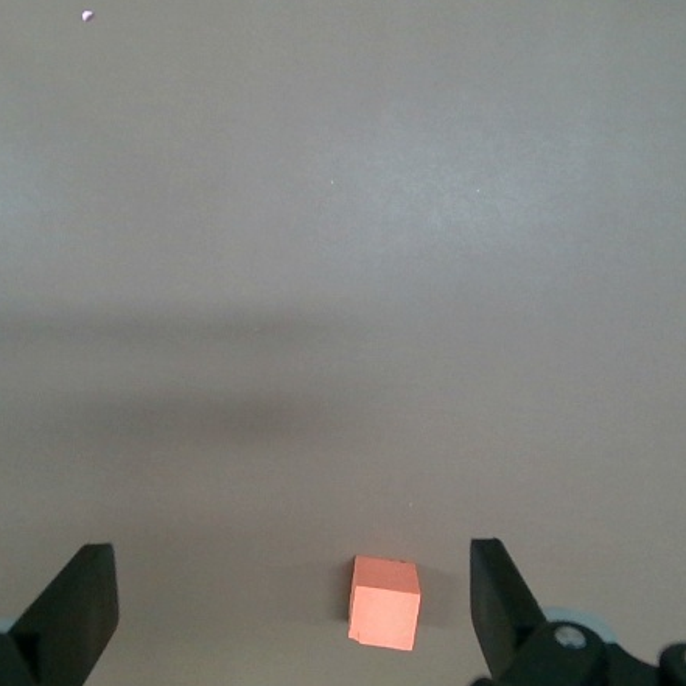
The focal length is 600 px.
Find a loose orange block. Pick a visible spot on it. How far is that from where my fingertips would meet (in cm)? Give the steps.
Where the fingertips would meet: at (295, 548), depth ≈ 16.4 cm
Loose orange block: at (385, 601), depth ≈ 56.4 cm
Forward = object depth - fingertip depth = 56.4 - 16.4 = 40.0 cm
Right of the fingertips ≈ 5.8 cm
Down from the fingertips ≈ 19.6 cm
Total distance = √(forward² + right² + down²) = √(40.0² + 5.8² + 19.6²) = 44.9 cm
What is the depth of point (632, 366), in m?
0.58
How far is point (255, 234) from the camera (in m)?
0.57
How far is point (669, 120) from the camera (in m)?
0.55
